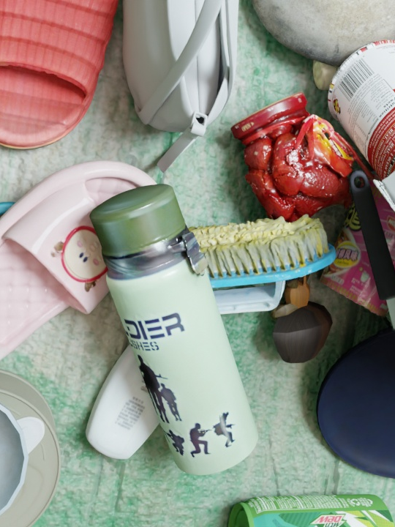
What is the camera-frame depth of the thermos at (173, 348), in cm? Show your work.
Edge pixels: (129, 190), (219, 472)
Physical span across the line of sight ~ 23.5 cm
Apparent span = sqrt((219 - 129)**2 + (472 - 190)**2) = 296 px
Focal length ~ 670 px
Distance from the camera = focal length * physical span / apparent span = 670 * 23.5 / 296 = 53.2 cm
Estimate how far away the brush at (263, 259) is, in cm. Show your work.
Edge pixels: (203, 270), (335, 253)
Physical span across the line of sight ~ 11.3 cm
Apparent span = sqrt((335 - 203)**2 + (270 - 253)**2) = 133 px
Distance from the camera = focal length * physical span / apparent span = 670 * 11.3 / 133 = 56.9 cm
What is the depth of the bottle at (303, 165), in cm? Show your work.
Edge pixels: (286, 97), (346, 205)
Physical span across the line of sight ~ 10.7 cm
Apparent span = sqrt((346 - 286)**2 + (205 - 97)**2) = 124 px
Distance from the camera = focal length * physical span / apparent span = 670 * 10.7 / 124 = 57.8 cm
